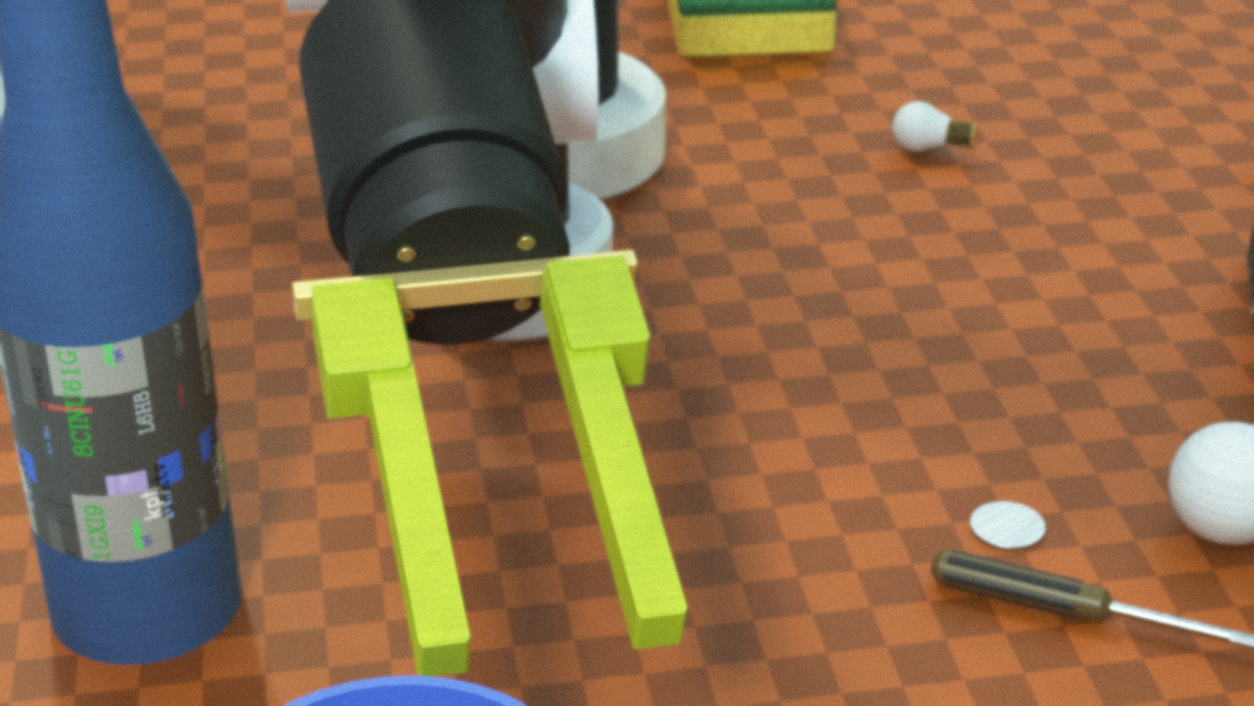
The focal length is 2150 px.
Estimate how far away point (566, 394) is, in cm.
59.0
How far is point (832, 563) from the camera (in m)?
0.70
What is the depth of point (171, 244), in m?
0.60
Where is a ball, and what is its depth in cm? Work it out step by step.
Position in the image: (1216, 483)
Edges: (1211, 426), (1211, 540)
Apparent size = 540 − 426 = 114 px
Physical size ≈ 3.7 cm
Distance = focal length × physical size ÷ apparent size = 2150 × 3.7 ÷ 114 = 69.8 cm
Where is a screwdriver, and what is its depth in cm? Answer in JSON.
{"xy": [1057, 594], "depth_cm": 67.0}
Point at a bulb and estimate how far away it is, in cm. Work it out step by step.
Position in the image: (931, 129)
Edges: (893, 126), (977, 126)
Apparent size = 977 − 893 = 84 px
Physical size ≈ 3.6 cm
Distance = focal length × physical size ÷ apparent size = 2150 × 3.6 ÷ 84 = 92.1 cm
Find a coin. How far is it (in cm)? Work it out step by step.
Position in the image: (1007, 526)
Edges: (970, 526), (1044, 526)
Apparent size = 1044 − 970 = 74 px
Physical size ≈ 2.5 cm
Distance = focal length × physical size ÷ apparent size = 2150 × 2.5 ÷ 74 = 72.6 cm
